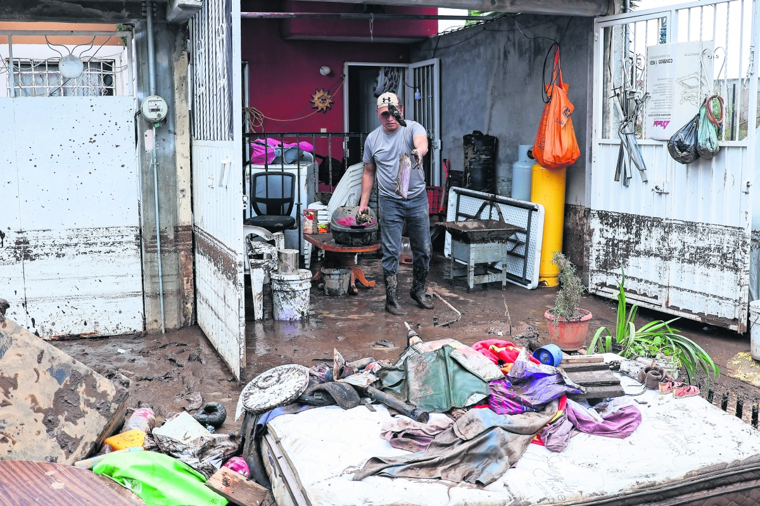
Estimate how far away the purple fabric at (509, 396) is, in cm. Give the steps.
Endpoints: (489, 408), (535, 408)
Real size ≈ 25.4 cm
Size in the image = 535 − 489 = 46 px
Focal length ≈ 700 px
Depth = focal length × real size / size in the image = 700 × 25.4 / 46 = 386.5 cm
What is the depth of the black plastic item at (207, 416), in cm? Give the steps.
Endpoints: (192, 415), (226, 415)
Real size ≈ 22.5 cm
Size in the image = 226 − 192 = 34 px
Depth = focal length × real size / size in the image = 700 × 22.5 / 34 = 463.2 cm
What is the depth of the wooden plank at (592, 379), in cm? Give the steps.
Endpoints: (570, 379), (618, 377)
Real size ≈ 28.4 cm
Size in the image = √((618 − 570)² + (379 − 377)²) = 48 px
Depth = focal length × real size / size in the image = 700 × 28.4 / 48 = 414.2 cm
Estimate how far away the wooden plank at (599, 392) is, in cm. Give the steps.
Endpoints: (567, 395), (623, 391)
Real size ≈ 32.2 cm
Size in the image = √((623 − 567)² + (395 − 391)²) = 56 px
Depth = focal length × real size / size in the image = 700 × 32.2 / 56 = 402.5 cm
